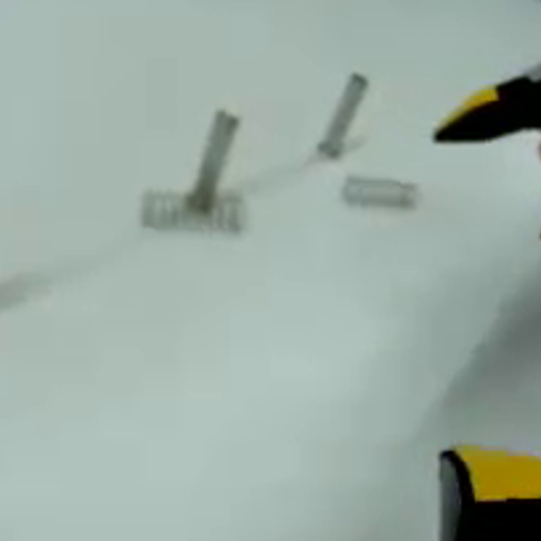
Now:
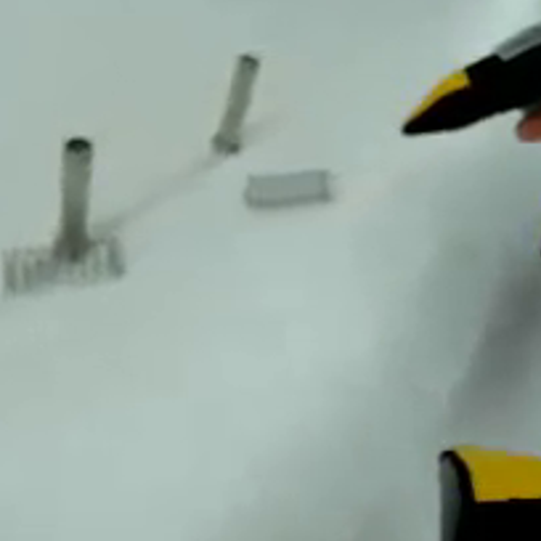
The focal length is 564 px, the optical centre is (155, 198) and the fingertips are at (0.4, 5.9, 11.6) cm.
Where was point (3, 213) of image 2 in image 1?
[143, 167]
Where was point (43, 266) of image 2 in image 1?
[176, 211]
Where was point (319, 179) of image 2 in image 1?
[405, 189]
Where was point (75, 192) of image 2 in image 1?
[212, 155]
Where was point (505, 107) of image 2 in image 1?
[530, 125]
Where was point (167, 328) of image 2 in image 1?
[275, 278]
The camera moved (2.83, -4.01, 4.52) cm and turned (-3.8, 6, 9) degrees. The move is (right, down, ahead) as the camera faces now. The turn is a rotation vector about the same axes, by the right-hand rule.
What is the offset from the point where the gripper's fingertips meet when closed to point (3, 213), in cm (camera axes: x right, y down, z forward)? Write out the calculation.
Same point in image 1: (143, 167)
Lens distortion: small
Corrected for the turn = (143, 167) rotated by (3.8, -6, -9) degrees = (76, 136)
Disparity in y = 136 - 213 = -77 px
Pixels from centre = 136 - 198 = -62 px
Depth = (focal length × move down - pixels from centre × move ahead) / disparity = (564 × (-4.01) - (-62) × 4.52) / (-77) = (-2261.64 - (-280.24)) / (-77) = -1981.4 / (-77) = 25.7 cm
Right of the camera ≈ -7.1 cm
Down from the camera ≈ 0.7 cm
From the fingertips = (right, down, depth) - fingertips = (-7.1, 0.7, 25.7) - (0.4, 5.9, 11.6) = (-7.5, -5.2, 14.1) cm
Between the fingers? no
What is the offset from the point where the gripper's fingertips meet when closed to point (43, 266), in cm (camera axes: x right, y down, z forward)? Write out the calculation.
Same point in image 1: (176, 211)
Lens distortion: small
Corrected for the turn = (176, 211) rotated by (3.8, -6, -9) degrees = (116, 175)
Disparity in y = 175 - 266 = -91 px
Pixels from centre = 175 - 198 = -23 px
Depth = (focal length × move down - pixels from centre × move ahead) / disparity = (564 × (-4.01) - (-23) × 4.52) / (-91) = (-2261.64 - (-103.96)) / (-91) = -2157.68 / (-91) = 23.7 cm
Right of the camera = (x - centre x) × depth / focal length = (43 - 155) × 23.7 / 564 = -4.7 cm
Down from the camera = (y - centre y) × depth / focal length = (266 - 198) × 23.7 / 564 = 2.9 cm
From the fingertips = (right, down, depth) - fingertips = (-4.7, 2.9, 23.7) - (0.4, 5.9, 11.6) = (-5.1, -3.0, 12.1) cm
Between the fingers? no
